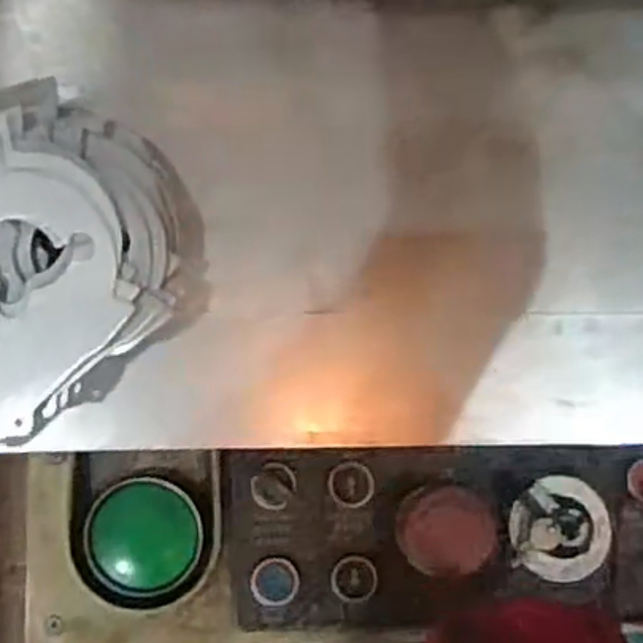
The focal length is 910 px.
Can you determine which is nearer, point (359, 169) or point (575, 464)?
point (359, 169)

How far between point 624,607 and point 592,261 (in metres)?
0.221

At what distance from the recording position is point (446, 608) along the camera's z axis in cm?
55.4

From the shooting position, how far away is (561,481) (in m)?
0.598

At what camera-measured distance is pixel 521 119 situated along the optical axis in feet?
1.745

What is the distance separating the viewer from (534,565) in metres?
0.578

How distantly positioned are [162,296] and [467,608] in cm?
28.6

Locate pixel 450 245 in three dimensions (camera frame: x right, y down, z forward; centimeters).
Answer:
(7.2, -4.1, 52.4)

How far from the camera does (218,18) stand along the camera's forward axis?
19.80 inches

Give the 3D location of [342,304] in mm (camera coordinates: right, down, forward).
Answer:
(11, -9, 516)

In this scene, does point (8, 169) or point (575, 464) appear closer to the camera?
point (8, 169)

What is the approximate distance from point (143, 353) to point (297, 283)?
94mm

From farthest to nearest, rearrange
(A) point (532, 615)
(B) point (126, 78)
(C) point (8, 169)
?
(A) point (532, 615), (B) point (126, 78), (C) point (8, 169)

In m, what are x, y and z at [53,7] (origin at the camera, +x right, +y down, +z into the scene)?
(-0.142, -0.165, 0.496)

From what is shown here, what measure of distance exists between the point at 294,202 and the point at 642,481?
11.59 inches

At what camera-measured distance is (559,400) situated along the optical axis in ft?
1.731

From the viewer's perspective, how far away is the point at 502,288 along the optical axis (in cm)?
52.8

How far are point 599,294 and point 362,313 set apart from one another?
13.9 centimetres

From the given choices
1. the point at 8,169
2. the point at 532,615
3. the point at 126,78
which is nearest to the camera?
the point at 8,169

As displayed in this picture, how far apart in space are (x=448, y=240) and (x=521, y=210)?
0.046m

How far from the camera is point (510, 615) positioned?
547mm

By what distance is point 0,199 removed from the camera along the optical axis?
15.32 inches
